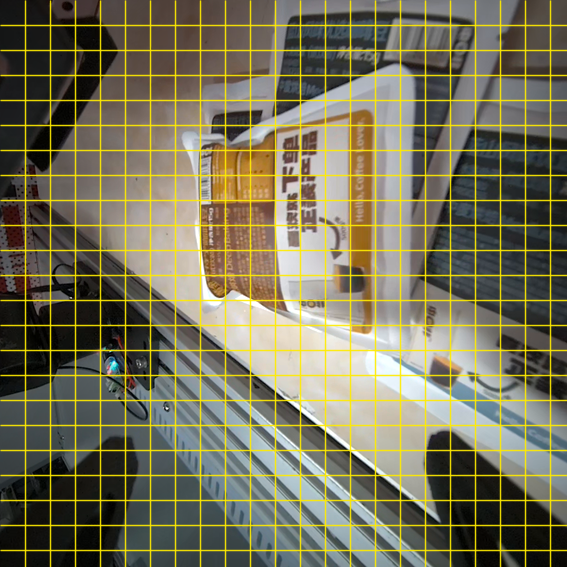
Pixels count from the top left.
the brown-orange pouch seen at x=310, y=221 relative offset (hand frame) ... 1.3 cm right, 4.8 cm up and 6.7 cm forward.
